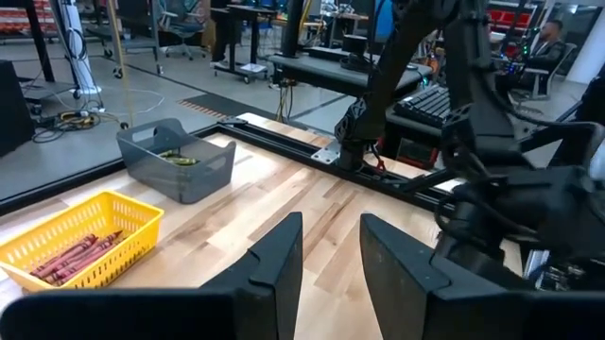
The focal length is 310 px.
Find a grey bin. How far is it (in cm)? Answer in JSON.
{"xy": [190, 182], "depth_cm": 51.4}
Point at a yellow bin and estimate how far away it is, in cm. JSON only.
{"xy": [110, 212], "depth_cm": 45.5}
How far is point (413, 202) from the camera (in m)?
0.630
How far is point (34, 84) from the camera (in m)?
2.958
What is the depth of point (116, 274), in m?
0.385
